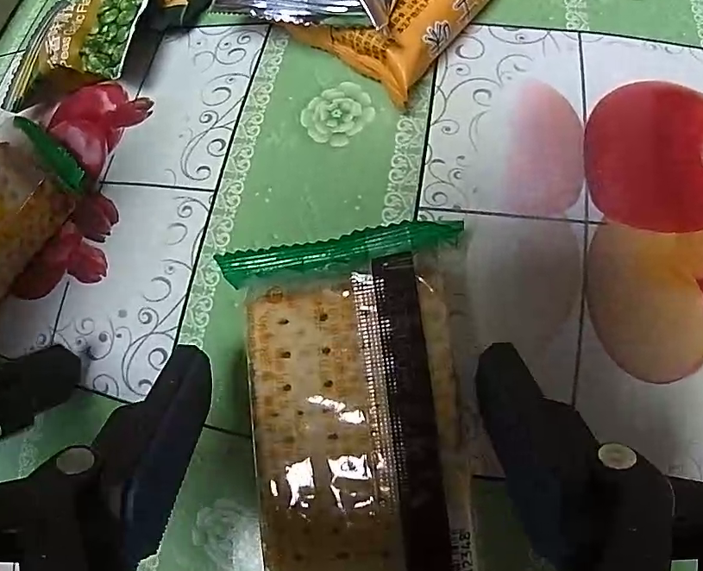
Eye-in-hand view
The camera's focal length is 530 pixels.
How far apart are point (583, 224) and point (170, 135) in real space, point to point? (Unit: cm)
Approximately 13.2 cm.

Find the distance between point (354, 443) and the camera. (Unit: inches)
Approximately 4.7 in.

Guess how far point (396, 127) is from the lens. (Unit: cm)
Approximately 15.0 cm.

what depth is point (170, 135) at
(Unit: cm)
Approximately 16.6 cm.

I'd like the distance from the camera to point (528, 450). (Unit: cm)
Approximately 8.8 cm.

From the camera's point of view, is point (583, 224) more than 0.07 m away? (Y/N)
Y.

